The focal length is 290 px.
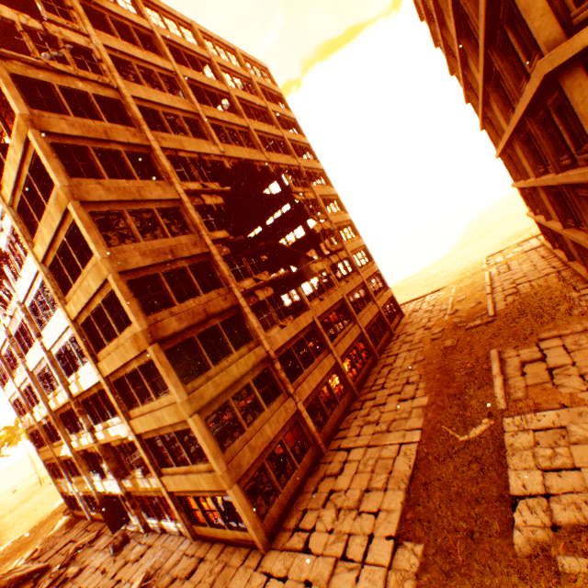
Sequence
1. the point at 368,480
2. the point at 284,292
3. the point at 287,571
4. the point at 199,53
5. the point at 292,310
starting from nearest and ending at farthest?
1. the point at 287,571
2. the point at 368,480
3. the point at 199,53
4. the point at 292,310
5. the point at 284,292

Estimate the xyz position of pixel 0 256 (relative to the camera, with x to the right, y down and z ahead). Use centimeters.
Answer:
(-2254, -286, 2258)

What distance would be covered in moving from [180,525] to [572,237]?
2347 centimetres

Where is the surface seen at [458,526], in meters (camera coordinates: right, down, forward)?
(4.54, 6.41, 8.09)

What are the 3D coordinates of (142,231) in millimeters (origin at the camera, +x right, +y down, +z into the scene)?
(-8498, -3487, 16531)

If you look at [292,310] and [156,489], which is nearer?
[156,489]

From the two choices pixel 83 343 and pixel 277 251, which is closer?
pixel 83 343

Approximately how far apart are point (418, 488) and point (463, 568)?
115 inches

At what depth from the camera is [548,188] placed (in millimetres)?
15523

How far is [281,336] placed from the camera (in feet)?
52.4

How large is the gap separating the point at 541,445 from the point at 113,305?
1887cm

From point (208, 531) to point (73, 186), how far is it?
603 inches

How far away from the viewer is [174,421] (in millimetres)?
11406

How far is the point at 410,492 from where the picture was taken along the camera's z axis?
32.9ft

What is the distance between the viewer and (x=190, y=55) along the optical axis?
21094 millimetres

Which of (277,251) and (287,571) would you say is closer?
(287,571)

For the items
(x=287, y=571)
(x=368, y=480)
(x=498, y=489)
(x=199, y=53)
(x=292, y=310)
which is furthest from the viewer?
(x=292, y=310)

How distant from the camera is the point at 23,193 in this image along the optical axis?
499 inches

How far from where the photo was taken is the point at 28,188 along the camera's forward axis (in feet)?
41.3

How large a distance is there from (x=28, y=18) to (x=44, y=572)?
30.3m

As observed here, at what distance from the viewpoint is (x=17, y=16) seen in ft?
40.1

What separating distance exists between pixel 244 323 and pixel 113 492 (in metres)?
14.4

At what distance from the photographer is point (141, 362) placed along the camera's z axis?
459 inches
